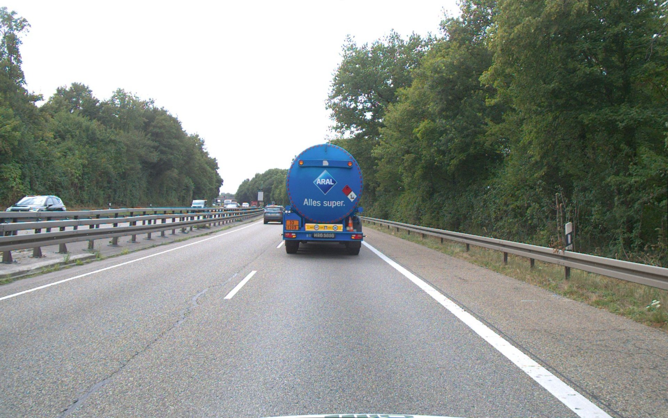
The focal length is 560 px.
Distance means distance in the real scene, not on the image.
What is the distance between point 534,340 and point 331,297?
3.89 meters

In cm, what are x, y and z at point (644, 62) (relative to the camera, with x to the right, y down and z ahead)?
(892, -398, 1644)

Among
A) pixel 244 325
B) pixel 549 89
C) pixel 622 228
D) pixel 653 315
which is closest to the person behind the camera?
pixel 244 325

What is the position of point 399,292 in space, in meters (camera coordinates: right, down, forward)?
(1.10, 1.52, 10.31)

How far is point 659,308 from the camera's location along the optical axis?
785cm

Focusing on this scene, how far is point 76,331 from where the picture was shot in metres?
6.65

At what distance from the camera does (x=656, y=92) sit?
739 inches

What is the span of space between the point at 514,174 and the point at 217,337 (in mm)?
18274

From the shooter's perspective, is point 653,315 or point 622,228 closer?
point 653,315

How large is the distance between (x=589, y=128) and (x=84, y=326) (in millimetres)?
15210

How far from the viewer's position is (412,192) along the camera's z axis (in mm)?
47791

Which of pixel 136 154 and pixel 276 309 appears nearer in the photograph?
pixel 276 309

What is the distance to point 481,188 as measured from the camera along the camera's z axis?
28.8 meters

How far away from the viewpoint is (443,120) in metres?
30.3

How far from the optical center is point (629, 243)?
17.1 metres

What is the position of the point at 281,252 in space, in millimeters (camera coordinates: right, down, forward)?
(-2077, 1600, 20341)

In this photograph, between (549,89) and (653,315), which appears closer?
(653,315)

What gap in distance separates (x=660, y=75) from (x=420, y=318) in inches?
631

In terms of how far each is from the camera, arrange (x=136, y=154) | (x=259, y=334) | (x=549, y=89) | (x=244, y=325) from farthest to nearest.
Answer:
(x=136, y=154) > (x=549, y=89) > (x=244, y=325) > (x=259, y=334)

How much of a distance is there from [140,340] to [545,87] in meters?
13.6

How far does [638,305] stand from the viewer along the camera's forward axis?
8455mm

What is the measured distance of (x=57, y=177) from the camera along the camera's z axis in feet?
178

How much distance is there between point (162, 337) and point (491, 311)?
4.76 m
